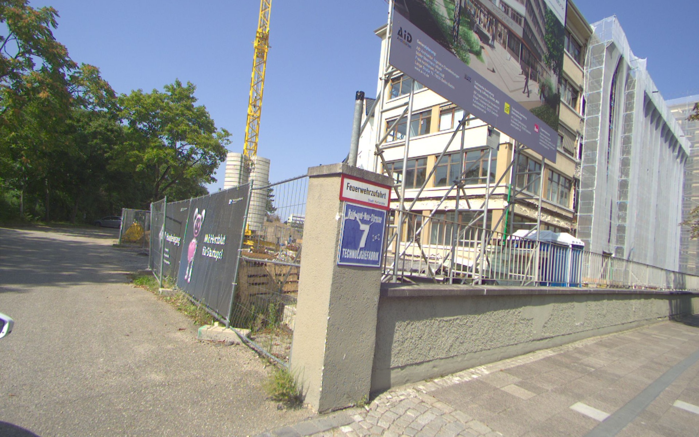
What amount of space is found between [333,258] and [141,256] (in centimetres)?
1568

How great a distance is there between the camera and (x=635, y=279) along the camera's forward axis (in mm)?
9979

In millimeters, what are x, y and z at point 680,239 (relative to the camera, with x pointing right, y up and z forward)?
(51131, -1694, 55696)

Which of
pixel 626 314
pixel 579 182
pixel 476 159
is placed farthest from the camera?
pixel 579 182

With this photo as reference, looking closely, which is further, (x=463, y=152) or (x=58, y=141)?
(x=58, y=141)

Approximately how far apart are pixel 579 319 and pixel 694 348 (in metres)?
3.08

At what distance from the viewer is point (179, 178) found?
29.1 metres

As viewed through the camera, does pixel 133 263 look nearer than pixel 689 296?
Yes

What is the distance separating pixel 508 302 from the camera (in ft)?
16.4

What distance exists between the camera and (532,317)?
548 centimetres

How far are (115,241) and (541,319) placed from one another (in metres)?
23.3

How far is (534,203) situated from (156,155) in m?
26.8

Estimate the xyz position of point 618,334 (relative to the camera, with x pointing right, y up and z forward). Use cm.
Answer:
(600, -229, 804)

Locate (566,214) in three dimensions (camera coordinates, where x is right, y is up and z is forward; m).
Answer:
(17.92, 1.08, 29.90)

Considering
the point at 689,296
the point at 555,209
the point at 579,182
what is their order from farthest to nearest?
the point at 579,182 > the point at 555,209 > the point at 689,296

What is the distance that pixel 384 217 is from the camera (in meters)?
3.20

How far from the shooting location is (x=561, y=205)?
2888cm

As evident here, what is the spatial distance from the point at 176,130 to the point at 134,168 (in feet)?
13.6

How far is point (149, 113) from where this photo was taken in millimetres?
26486

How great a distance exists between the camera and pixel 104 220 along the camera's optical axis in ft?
153

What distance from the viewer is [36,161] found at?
22.2 m

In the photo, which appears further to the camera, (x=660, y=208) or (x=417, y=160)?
(x=660, y=208)

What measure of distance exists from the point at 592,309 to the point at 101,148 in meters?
37.9
